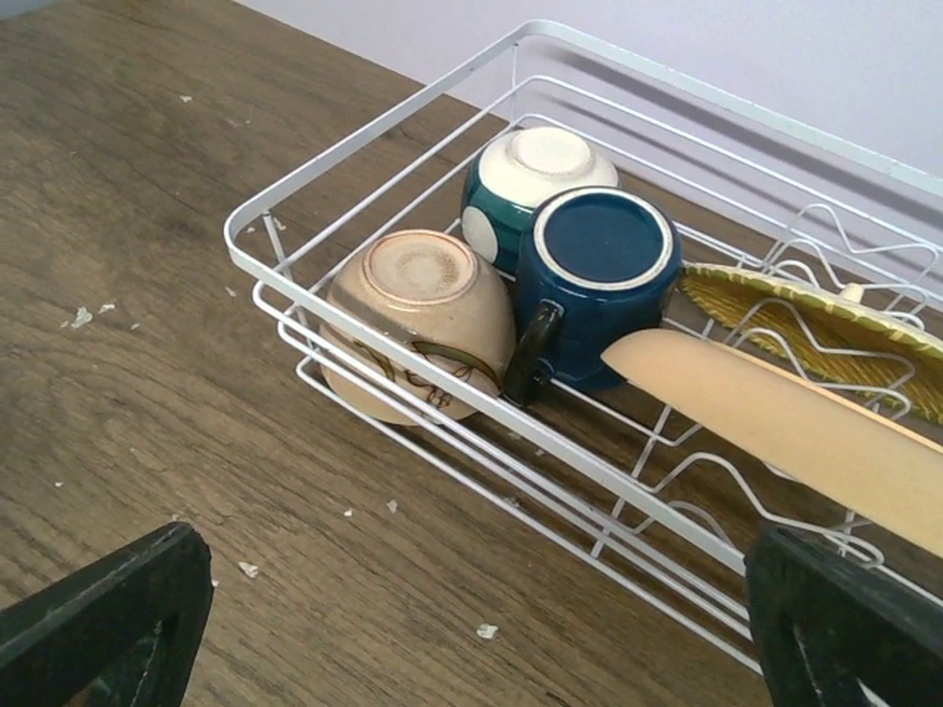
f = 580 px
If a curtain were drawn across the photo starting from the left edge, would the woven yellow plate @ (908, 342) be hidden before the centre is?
no
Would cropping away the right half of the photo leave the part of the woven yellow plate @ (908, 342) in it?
no
